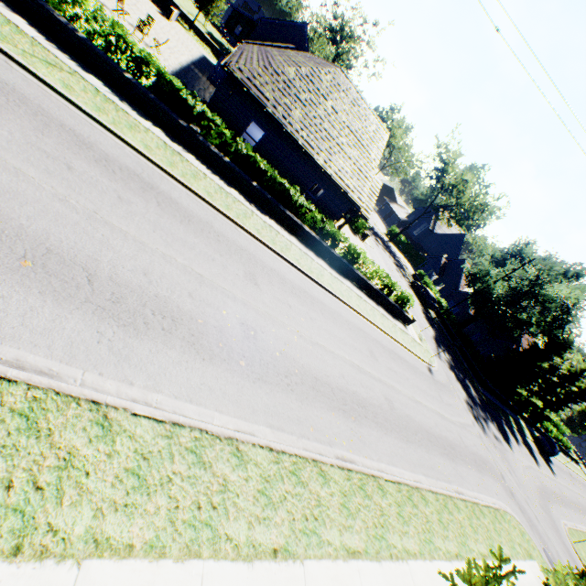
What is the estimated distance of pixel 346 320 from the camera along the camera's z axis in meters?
15.4

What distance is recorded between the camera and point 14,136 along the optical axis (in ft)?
22.8

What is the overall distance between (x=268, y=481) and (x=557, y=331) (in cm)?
4195

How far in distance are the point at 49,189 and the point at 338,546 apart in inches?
410

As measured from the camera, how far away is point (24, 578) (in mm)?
3295

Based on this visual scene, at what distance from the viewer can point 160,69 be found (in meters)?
12.2

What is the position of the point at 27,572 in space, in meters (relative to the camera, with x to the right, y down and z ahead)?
(-3.02, 3.18, 3.33)

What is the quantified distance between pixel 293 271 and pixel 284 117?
8722mm

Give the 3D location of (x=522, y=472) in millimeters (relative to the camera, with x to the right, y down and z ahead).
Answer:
(18017, 14061, 23016)

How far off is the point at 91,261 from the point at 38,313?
67.2 inches

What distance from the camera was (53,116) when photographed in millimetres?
8367

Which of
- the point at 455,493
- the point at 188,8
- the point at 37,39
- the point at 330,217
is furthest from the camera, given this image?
the point at 188,8

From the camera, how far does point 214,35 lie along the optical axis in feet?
163

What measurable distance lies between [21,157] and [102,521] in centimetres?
774

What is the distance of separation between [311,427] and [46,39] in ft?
52.1

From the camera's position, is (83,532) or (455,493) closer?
(83,532)

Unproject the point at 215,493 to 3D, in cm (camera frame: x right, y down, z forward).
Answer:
(-140, 364, 531)

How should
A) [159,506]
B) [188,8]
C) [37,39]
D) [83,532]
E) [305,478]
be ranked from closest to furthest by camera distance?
[83,532]
[159,506]
[305,478]
[37,39]
[188,8]

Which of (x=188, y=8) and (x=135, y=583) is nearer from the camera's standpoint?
(x=135, y=583)

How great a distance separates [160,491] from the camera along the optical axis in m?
4.73

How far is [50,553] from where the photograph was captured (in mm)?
3531

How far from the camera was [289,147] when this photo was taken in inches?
667

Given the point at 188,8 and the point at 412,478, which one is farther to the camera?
the point at 188,8
